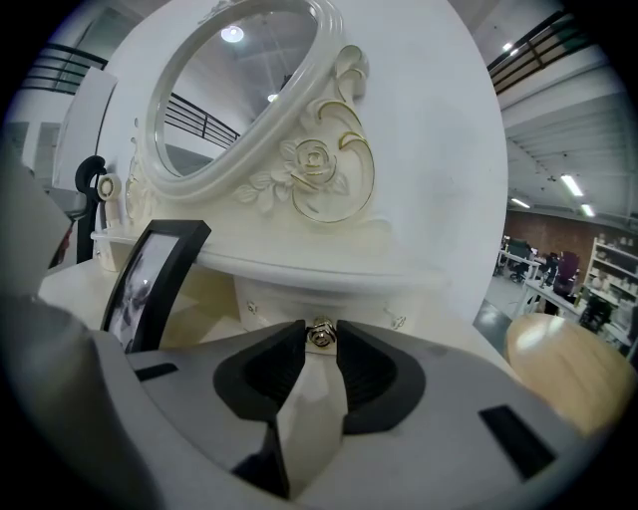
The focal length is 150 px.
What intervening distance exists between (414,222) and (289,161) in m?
0.22

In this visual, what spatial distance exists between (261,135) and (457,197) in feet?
1.12

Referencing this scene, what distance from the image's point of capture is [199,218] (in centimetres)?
23.5

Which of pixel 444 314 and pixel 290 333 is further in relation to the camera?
pixel 444 314

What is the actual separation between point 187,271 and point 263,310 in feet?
0.24

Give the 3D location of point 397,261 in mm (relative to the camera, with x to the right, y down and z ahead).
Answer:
(123, 16, 228)

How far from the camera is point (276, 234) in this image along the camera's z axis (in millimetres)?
225

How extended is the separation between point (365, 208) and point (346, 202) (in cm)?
2.8

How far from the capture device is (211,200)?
22.2 cm

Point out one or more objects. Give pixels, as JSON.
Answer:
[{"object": "pale drawer", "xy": [290, 298]}, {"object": "little shiny metal knob", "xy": [320, 337]}]

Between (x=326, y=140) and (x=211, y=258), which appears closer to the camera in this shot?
(x=211, y=258)

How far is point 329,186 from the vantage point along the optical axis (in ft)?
0.63

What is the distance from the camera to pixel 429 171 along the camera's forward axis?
0.20 m

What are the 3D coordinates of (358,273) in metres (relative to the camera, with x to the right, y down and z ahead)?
(0.025, 0.015, 0.100)

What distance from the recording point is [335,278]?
92 mm

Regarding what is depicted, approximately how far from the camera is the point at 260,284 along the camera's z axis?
126 millimetres

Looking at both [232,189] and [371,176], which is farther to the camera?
[232,189]

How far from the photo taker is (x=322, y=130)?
0.18 metres
